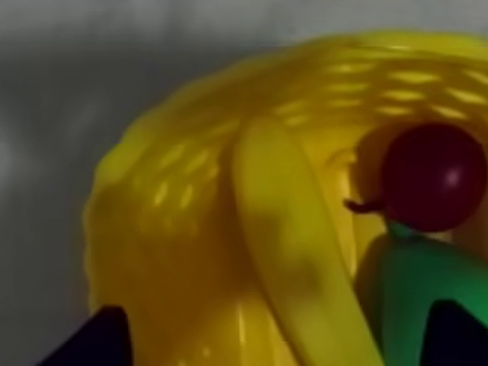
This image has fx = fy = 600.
**Question:** Find the true width of the small red fruit. Answer in inches. Digits only.
**Answer:** 2.0

**Question:** Quick one: depth of the yellow basket in inches? Digits only.
**Answer:** 9.2

**Question:** Tell me the distance from the camera to the green pear. Answer in inches. Digits only.
**Answer:** 10.0

